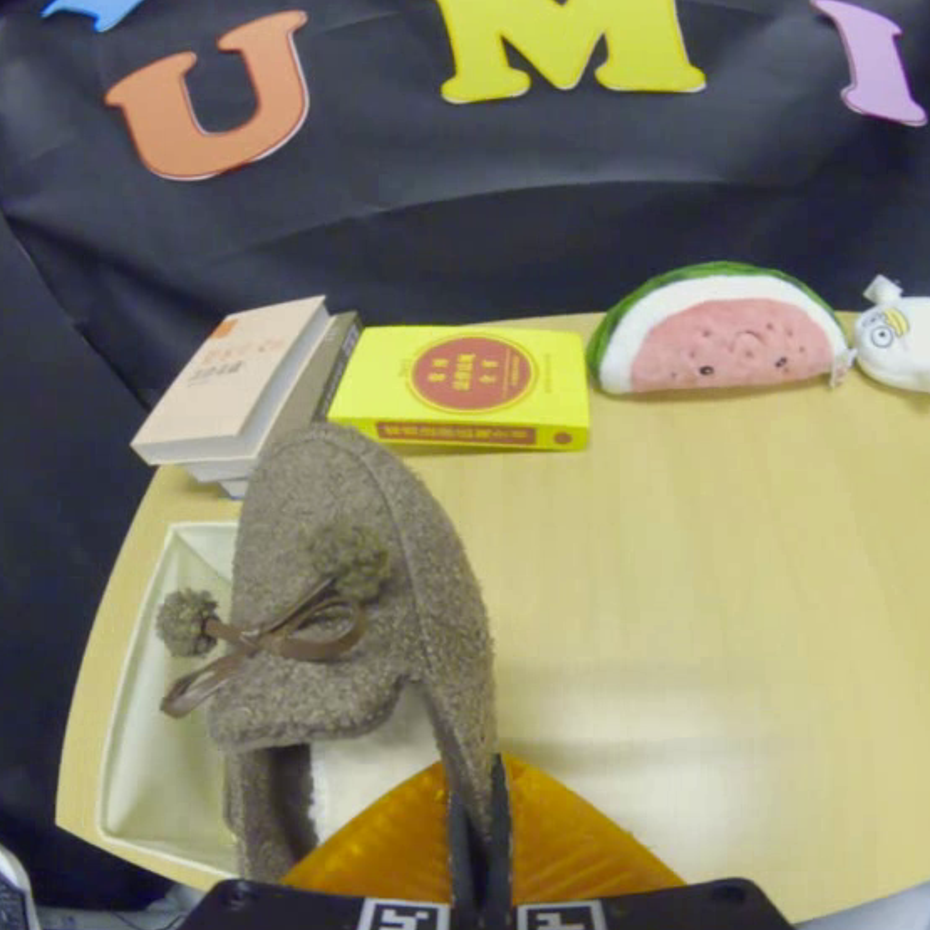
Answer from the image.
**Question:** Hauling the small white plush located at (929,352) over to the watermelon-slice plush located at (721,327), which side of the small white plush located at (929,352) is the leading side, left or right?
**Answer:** Left

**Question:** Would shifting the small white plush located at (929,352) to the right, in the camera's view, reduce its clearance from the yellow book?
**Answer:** No

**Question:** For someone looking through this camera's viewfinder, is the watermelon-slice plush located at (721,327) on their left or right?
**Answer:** Right

